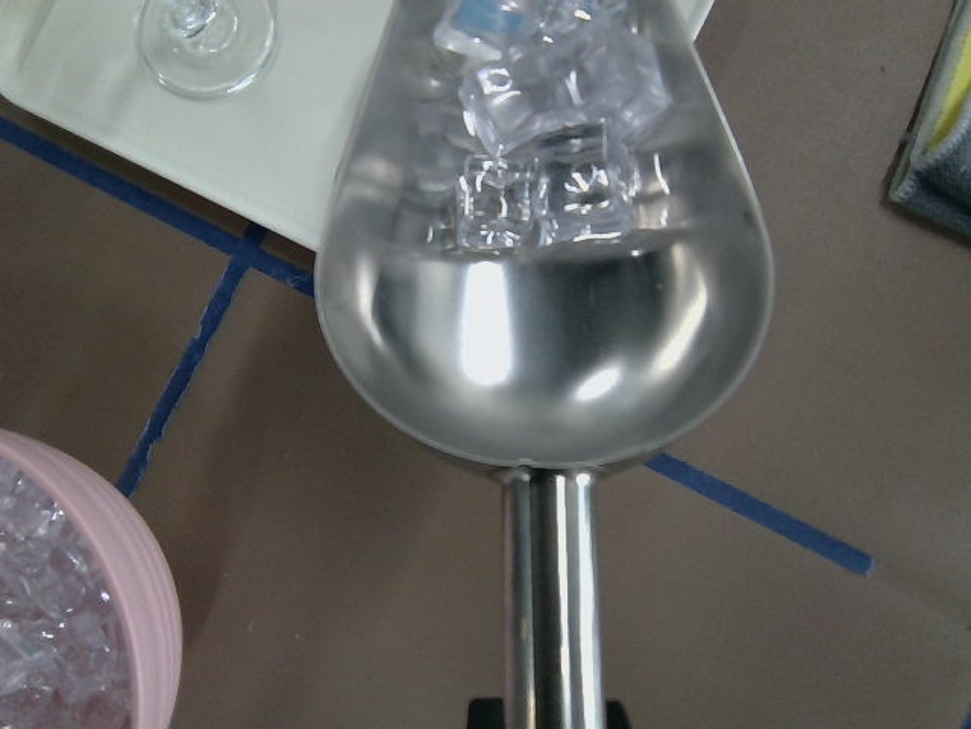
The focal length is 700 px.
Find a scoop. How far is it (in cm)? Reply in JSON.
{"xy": [548, 365], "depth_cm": 13.2}
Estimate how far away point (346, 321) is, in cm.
14.5
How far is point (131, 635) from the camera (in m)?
0.232
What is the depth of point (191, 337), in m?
0.337
